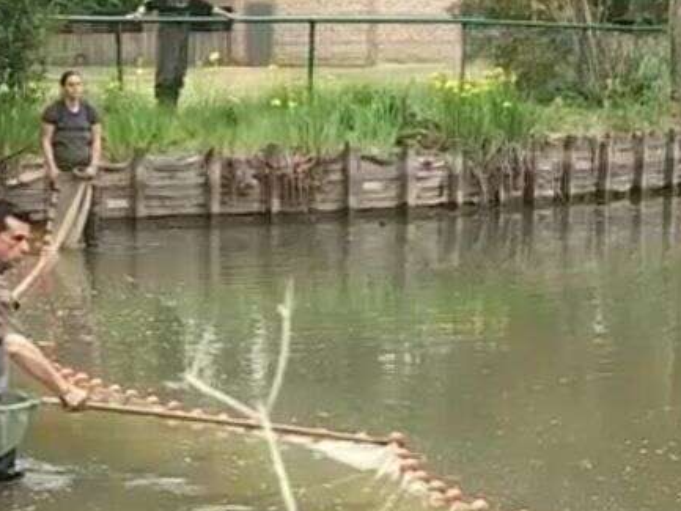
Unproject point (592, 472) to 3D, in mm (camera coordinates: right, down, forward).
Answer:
(1034, 898, 8021)

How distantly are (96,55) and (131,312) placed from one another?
942 centimetres

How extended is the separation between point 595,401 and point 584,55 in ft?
48.9

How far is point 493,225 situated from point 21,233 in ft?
36.3

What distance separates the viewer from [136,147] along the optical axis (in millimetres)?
17163

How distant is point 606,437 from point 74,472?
252 cm

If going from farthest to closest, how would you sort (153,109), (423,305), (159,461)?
(153,109) → (423,305) → (159,461)

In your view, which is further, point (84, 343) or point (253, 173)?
point (253, 173)

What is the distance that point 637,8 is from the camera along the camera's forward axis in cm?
3611

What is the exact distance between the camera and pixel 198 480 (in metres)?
7.59

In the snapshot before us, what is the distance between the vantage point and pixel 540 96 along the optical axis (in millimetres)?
23509

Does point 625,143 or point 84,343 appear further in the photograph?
point 625,143

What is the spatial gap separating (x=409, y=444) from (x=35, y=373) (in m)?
1.94

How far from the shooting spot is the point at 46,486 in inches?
289

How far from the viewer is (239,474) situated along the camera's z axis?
25.4 ft

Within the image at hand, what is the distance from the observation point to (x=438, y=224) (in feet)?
59.0

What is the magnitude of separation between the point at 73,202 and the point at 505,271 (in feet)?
10.9

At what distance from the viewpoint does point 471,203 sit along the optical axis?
19.3 metres

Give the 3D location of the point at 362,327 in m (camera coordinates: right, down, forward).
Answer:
(0.13, 0.44, 11.67)

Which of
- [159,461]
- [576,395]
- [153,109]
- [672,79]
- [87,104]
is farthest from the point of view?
[672,79]

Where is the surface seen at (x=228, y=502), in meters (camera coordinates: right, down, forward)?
(-0.42, 0.94, 7.28)

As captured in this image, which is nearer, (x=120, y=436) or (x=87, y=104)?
(x=120, y=436)

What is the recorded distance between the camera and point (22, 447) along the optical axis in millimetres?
8015
